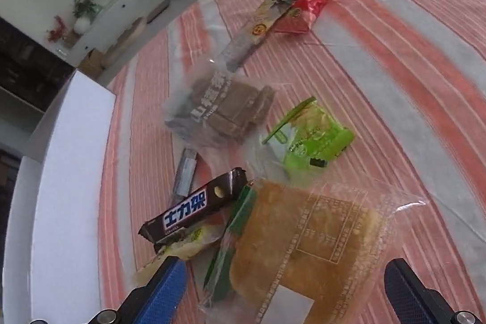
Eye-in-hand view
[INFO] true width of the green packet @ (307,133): 5.0 cm
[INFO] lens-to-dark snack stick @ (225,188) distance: 20.0 cm
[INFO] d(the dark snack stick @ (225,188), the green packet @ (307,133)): 7.2 cm
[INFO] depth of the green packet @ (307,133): 19.9 cm
